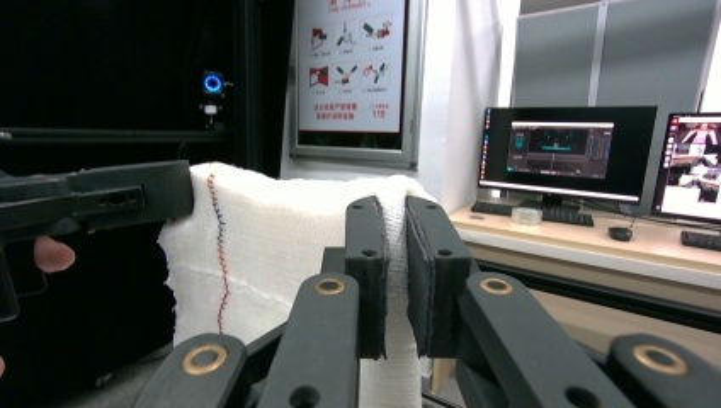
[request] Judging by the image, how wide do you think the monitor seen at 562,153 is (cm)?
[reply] 35.7 centimetres
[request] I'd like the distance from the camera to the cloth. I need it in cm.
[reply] 16.2 centimetres
